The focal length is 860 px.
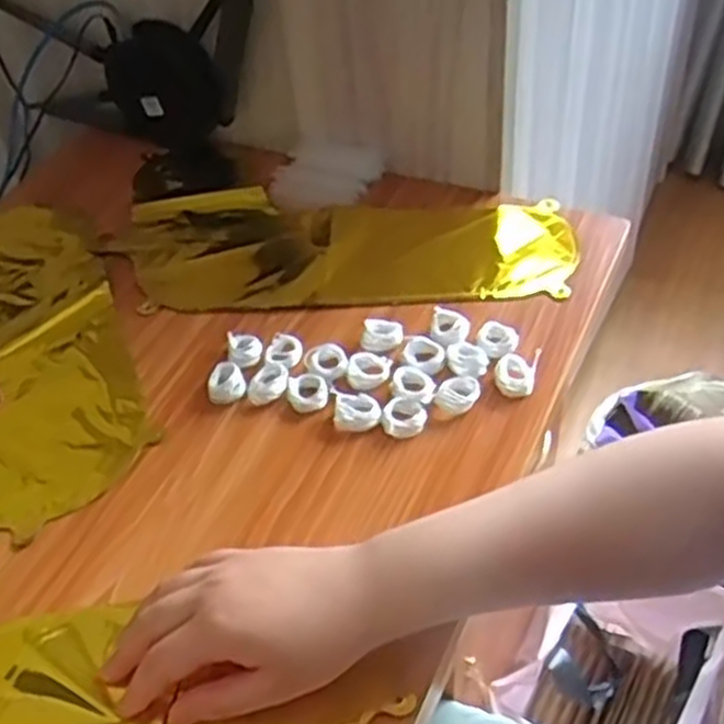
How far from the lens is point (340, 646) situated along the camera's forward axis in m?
0.436

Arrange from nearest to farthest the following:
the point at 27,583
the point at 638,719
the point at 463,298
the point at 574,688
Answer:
1. the point at 27,583
2. the point at 463,298
3. the point at 574,688
4. the point at 638,719

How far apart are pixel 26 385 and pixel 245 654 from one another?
1.013ft

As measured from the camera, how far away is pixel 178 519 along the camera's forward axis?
544 mm

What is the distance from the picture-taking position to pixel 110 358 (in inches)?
25.75

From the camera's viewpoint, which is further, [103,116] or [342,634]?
[103,116]

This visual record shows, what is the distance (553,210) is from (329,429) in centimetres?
28.8

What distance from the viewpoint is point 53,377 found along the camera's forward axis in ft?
2.107

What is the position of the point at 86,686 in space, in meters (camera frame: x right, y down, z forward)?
(-0.153, 0.180, 0.470)

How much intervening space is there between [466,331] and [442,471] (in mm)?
117

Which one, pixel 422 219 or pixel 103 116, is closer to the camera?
pixel 422 219

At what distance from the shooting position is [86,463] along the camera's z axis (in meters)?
0.583

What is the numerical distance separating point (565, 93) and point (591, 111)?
0.273ft

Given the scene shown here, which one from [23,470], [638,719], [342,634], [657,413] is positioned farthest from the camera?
[657,413]

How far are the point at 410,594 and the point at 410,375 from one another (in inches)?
7.88

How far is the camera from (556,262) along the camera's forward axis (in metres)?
0.689

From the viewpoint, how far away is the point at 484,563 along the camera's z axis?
1.431 feet

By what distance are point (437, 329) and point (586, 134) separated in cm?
88.1

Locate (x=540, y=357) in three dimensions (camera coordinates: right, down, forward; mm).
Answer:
(124, -3, 606)

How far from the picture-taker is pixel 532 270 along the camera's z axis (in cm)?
70.0

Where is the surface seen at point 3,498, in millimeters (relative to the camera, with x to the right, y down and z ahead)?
(-237, 91, 565)

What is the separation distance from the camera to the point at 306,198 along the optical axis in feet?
2.642

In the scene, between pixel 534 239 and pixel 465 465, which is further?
pixel 534 239
